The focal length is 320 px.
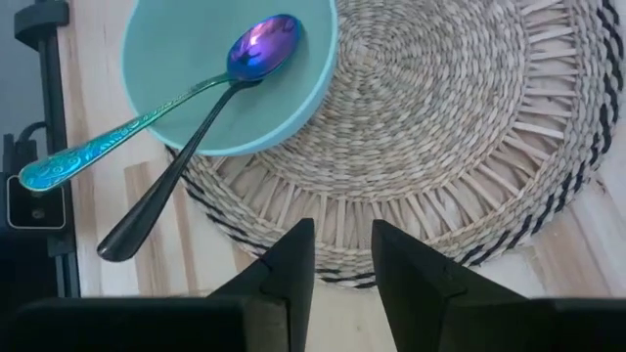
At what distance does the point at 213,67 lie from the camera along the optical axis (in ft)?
0.86

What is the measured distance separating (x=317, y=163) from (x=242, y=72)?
0.295 feet

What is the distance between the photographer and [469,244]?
0.746ft

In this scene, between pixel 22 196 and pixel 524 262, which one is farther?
pixel 22 196

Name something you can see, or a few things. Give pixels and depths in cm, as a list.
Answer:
- dark spoon [164,196]: 17.0 cm
- iridescent spoon [167,109]: 20.8 cm

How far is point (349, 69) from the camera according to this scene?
0.874 ft

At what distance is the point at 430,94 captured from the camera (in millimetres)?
252

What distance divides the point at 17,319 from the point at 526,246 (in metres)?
0.27

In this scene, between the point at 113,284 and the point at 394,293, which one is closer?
the point at 394,293

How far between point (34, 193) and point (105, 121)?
0.277 feet

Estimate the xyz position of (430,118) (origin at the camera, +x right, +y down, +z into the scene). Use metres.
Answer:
(0.091, -0.046, 0.249)

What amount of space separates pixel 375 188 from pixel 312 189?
49 mm

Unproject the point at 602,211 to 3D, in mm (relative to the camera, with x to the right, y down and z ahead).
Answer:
(206, 25, 224)

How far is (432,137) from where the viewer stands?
246 millimetres

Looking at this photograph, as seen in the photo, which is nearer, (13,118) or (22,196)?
(22,196)

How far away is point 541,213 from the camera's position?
8.80 inches

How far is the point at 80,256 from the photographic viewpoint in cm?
27.9

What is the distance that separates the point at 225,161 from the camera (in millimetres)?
271
